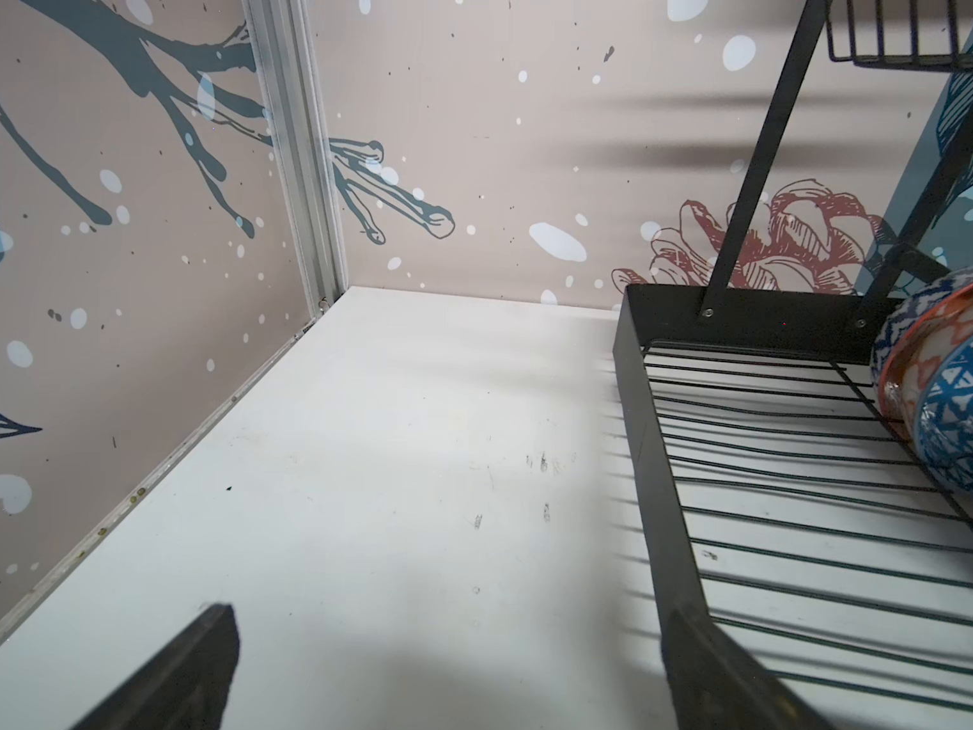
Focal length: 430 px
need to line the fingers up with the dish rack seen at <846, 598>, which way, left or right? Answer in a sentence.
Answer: Horizontally, the dish rack is offset from the gripper to the right.
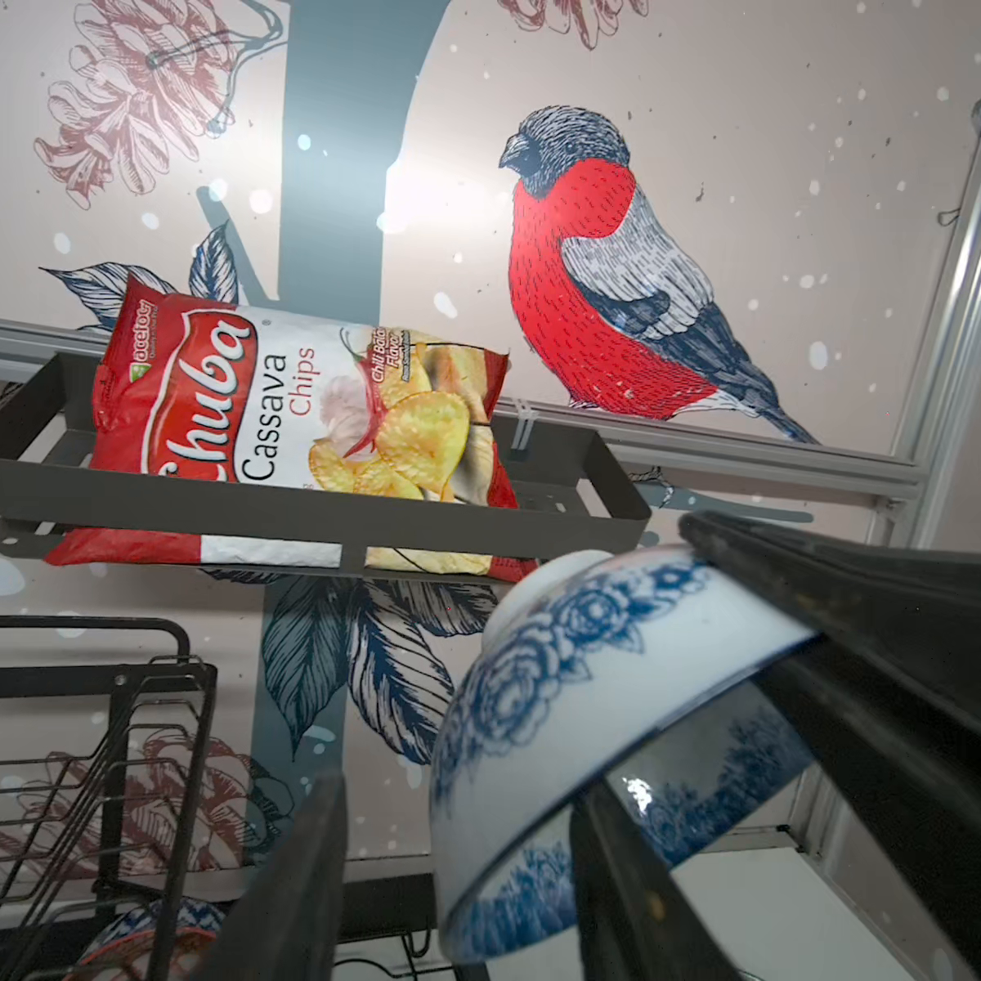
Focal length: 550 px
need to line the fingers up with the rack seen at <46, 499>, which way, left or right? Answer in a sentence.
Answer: Horizontally, the rack seen at <46, 499> is offset from the gripper to the left.
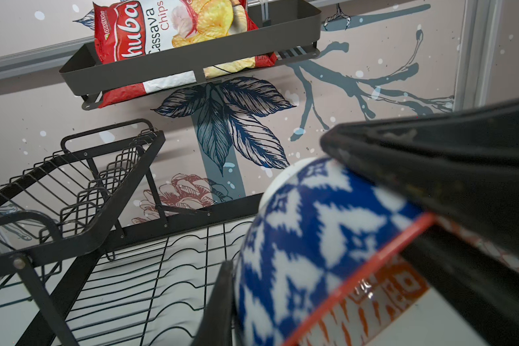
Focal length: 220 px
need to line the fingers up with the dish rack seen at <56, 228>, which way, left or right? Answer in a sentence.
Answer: Horizontally, the dish rack seen at <56, 228> is offset from the gripper to the left.
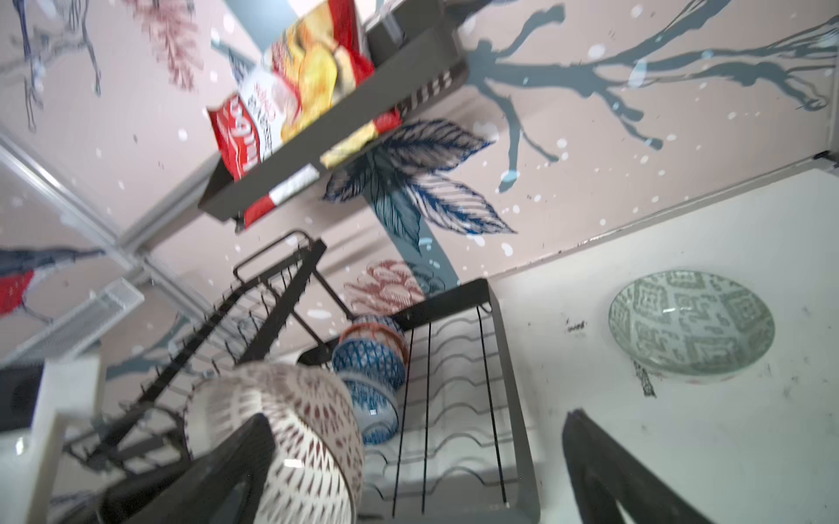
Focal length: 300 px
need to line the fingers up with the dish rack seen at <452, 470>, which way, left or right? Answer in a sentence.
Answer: Horizontally, the dish rack seen at <452, 470> is offset from the gripper to the right.
